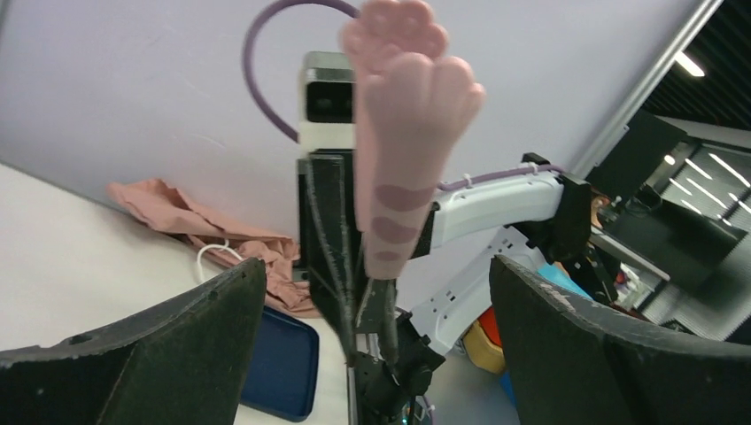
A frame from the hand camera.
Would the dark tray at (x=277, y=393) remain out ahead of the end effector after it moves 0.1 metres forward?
No
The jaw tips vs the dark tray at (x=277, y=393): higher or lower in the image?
Higher
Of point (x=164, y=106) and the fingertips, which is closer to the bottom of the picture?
The fingertips
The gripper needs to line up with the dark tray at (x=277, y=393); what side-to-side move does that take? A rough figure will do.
13 centimetres to the left
